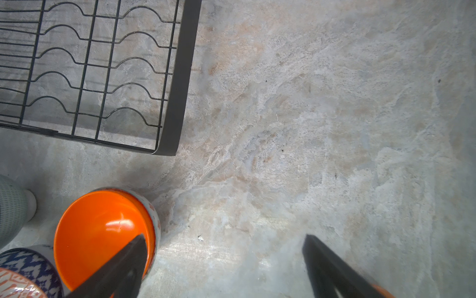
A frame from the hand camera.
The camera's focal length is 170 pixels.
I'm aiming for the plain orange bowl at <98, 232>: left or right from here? left
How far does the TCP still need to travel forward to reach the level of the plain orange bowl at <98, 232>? 8.7 centimetres
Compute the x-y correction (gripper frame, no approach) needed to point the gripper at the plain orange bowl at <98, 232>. 16.3 centimetres to the left, 10.0 centimetres down
